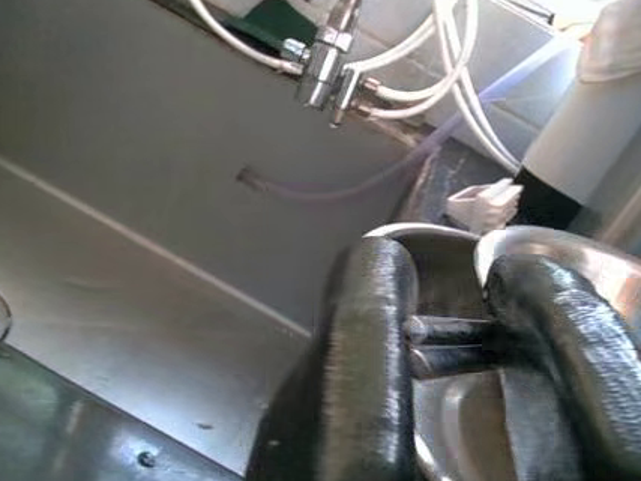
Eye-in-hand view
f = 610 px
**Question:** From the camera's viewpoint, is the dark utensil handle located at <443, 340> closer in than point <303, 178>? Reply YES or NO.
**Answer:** YES

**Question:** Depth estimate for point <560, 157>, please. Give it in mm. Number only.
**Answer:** 401

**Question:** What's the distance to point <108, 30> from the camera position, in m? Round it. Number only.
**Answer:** 0.53

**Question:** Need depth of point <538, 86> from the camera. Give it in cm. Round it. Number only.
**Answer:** 49

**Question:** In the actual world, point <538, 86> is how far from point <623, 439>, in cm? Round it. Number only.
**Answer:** 48

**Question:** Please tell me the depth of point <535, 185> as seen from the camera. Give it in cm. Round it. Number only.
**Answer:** 42

